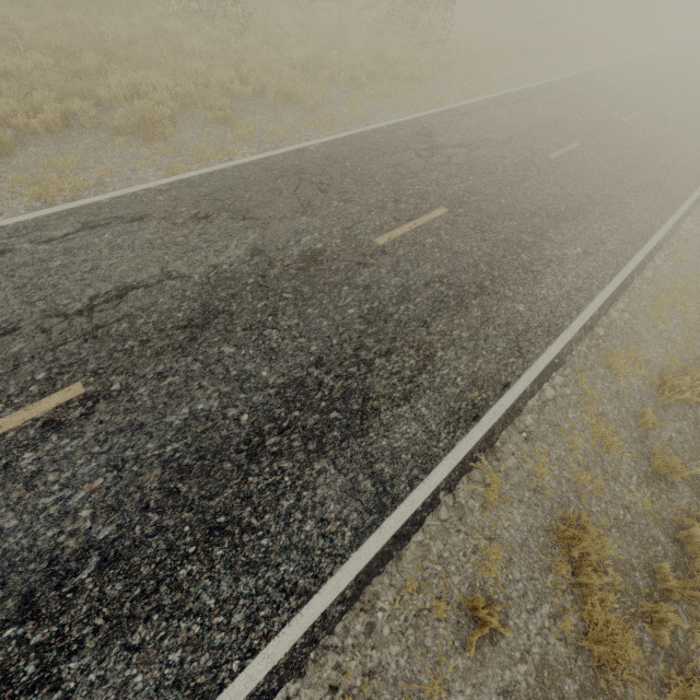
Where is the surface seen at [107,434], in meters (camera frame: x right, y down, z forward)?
(-2.79, 0.98, 4.03)

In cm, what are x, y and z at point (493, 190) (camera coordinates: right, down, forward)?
(355, -393, 863)

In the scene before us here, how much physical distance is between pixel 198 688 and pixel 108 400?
121 inches

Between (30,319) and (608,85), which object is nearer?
(30,319)

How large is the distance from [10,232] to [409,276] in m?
6.51

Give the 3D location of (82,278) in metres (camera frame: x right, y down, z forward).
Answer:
(-3.95, -1.06, 5.17)

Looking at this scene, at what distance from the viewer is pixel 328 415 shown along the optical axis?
468 centimetres

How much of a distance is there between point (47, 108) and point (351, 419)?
29.5 feet

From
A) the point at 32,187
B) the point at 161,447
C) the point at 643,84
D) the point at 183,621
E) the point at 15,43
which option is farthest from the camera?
the point at 643,84

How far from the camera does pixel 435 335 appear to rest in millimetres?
5789

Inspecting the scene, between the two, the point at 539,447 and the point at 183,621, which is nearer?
the point at 183,621

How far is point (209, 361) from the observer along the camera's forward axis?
4762mm

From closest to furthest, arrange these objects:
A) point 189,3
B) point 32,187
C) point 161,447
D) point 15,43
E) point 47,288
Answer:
point 161,447, point 47,288, point 32,187, point 15,43, point 189,3

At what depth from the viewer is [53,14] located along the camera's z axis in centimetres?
967

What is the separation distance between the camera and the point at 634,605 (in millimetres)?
4277

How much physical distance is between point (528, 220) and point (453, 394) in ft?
17.7

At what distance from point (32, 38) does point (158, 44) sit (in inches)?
117

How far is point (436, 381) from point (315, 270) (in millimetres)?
2759

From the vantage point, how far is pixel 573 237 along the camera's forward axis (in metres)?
8.19

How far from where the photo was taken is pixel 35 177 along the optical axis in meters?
6.37

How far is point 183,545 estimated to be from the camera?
11.9 feet

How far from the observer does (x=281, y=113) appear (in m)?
9.54
